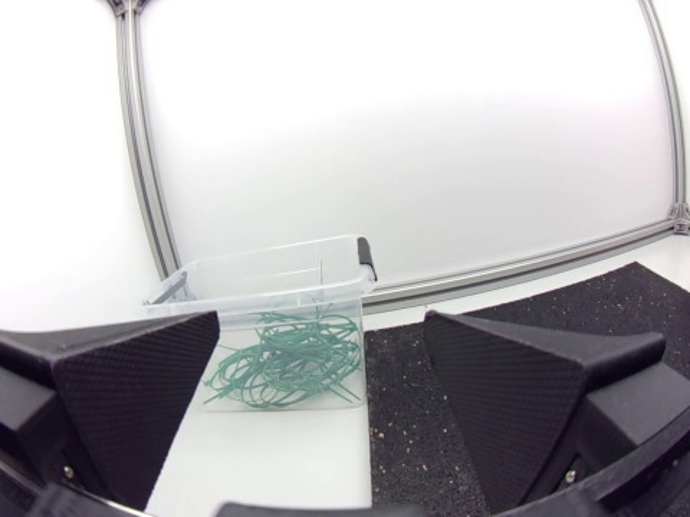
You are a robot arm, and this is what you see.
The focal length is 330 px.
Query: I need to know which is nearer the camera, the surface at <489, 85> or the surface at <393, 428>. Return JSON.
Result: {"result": "surface at <393, 428>"}
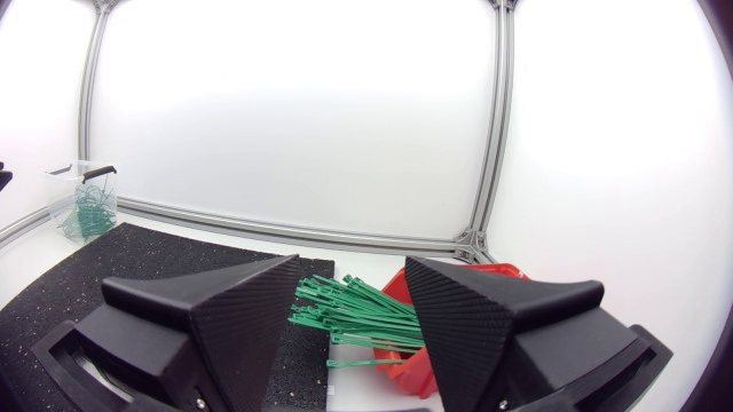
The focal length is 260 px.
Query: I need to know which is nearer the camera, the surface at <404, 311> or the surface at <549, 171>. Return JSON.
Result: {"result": "surface at <404, 311>"}
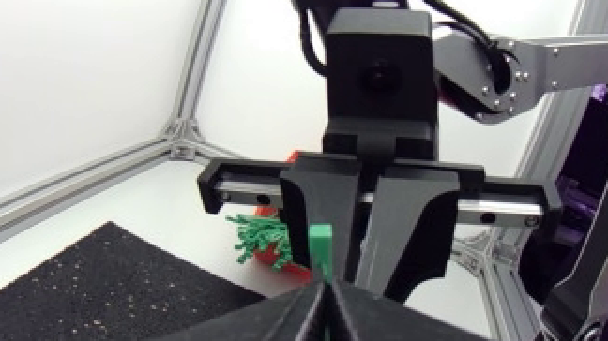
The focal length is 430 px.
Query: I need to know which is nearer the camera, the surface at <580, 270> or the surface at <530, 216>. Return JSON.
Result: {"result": "surface at <530, 216>"}
